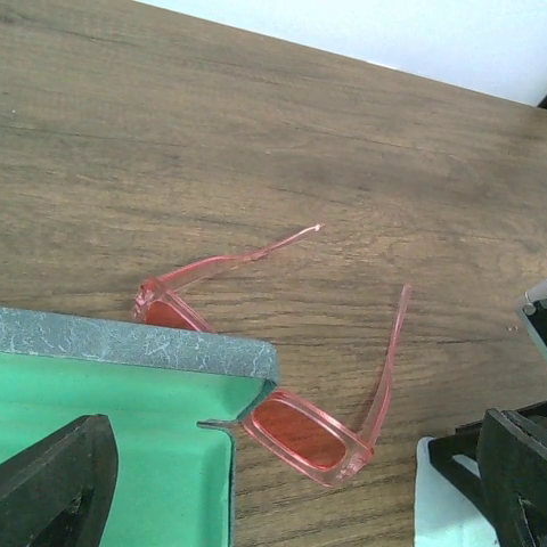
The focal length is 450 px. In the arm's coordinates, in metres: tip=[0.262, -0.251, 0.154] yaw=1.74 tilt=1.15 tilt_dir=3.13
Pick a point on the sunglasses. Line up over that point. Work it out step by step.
Sunglasses: at (308, 432)
Spot straight below the gripper: (181, 541)
Gap right in the image ≈ 0.063 m
Gap up in the image ≈ 0.057 m
Image right, in the arm's axes = (cos(yaw), sin(yaw)) = (cos(1.74), sin(1.74)) = (-0.168, 0.986)
Image up, in the arm's axes = (-sin(yaw), cos(yaw)) = (-0.986, -0.168)
Move = gap right × image right + gap up × image up = 0.063 × (-0.168, 0.986) + 0.057 × (-0.986, -0.168) = (-0.067, 0.053) m
New position = tip + move = (0.262, -0.251) + (-0.067, 0.053) = (0.195, -0.198) m
Length of the move = √((-0.067)² + 0.053²) = 0.085 m
Lined up to begin with (within 0.02 m)? 0.085 ≥ 0.02, so no
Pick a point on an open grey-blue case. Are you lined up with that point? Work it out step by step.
Open grey-blue case: at (97, 336)
Spot straight below the gripper: (181, 541)
Gap right in the image ≈ -0.051 m
Gap up in the image ≈ 0.048 m
Image right, in the arm's axes = (cos(yaw), sin(yaw)) = (cos(1.74), sin(1.74)) = (-0.168, 0.986)
Image up, in the arm's axes = (-sin(yaw), cos(yaw)) = (-0.986, -0.168)
Move = gap right × image right + gap up × image up = -0.051 × (-0.168, 0.986) + 0.048 × (-0.986, -0.168) = (-0.039, -0.058) m
New position = tip + move = (0.262, -0.251) + (-0.039, -0.058) = (0.223, -0.309) m
Length of the move = √((-0.039)² + (-0.058)²) = 0.070 m
Lined up (within 0.02 m)? 0.070 ≥ 0.02, so no
